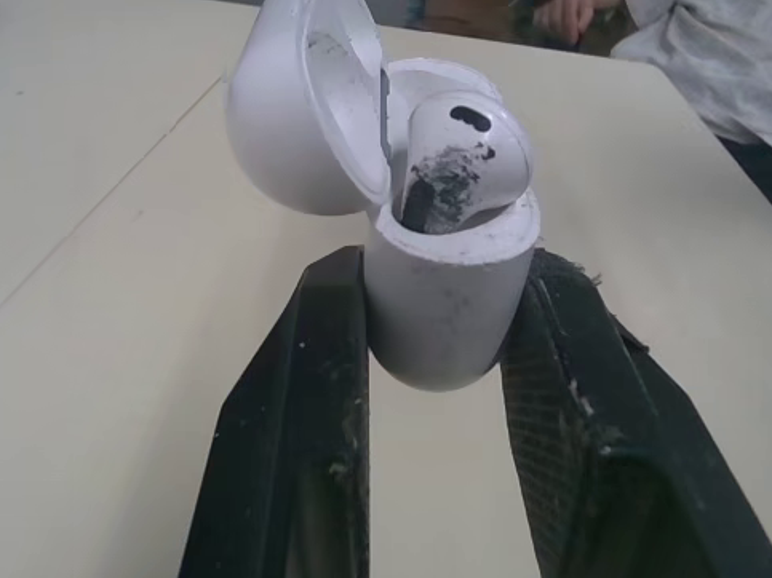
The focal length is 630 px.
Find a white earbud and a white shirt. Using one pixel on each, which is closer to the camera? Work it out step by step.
White earbud: at (470, 163), depth ≈ 6.8 cm
White shirt: at (761, 2), depth ≈ 93.8 cm
Compare the depths: 6.8 < 93.8
Answer: white earbud
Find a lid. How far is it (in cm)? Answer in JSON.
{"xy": [307, 95], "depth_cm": 6.1}
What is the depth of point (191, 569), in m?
0.052
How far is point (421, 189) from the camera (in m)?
0.069
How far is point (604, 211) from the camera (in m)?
0.364
